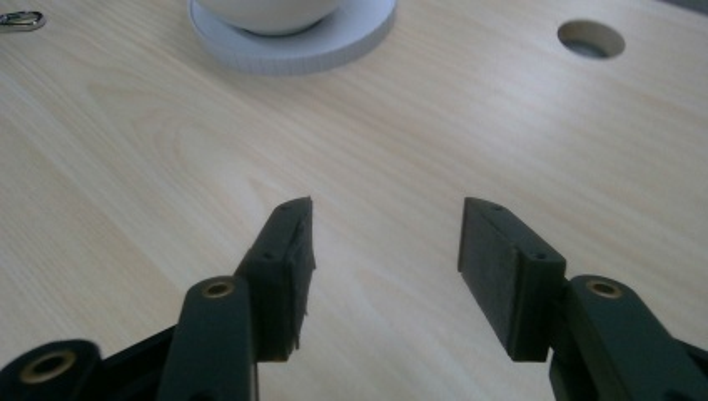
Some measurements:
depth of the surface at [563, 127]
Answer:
9.0in
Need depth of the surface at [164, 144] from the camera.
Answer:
9.1in
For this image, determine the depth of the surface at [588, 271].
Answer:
7.2in
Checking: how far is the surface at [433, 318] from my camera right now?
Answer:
6.8in
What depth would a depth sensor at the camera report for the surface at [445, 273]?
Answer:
7.3in
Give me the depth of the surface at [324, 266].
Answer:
7.4in
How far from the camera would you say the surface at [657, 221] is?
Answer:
7.7in
